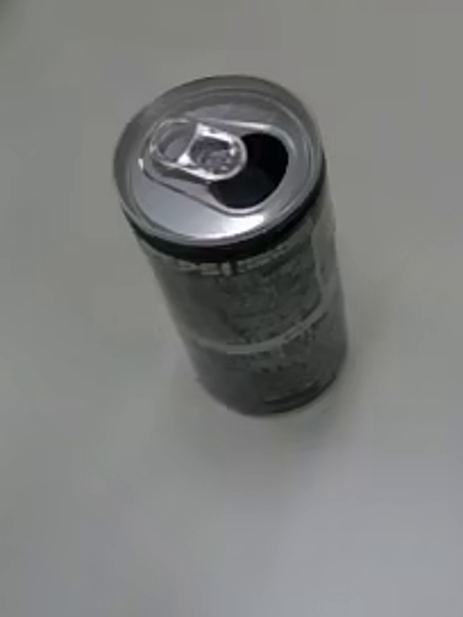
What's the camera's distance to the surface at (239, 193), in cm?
21.3 cm
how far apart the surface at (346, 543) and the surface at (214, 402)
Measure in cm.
5.9 cm
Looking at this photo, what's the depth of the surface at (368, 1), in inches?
14.6 in
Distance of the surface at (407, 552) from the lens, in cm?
26.7 cm
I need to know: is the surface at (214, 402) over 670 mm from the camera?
No
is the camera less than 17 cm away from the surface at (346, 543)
No
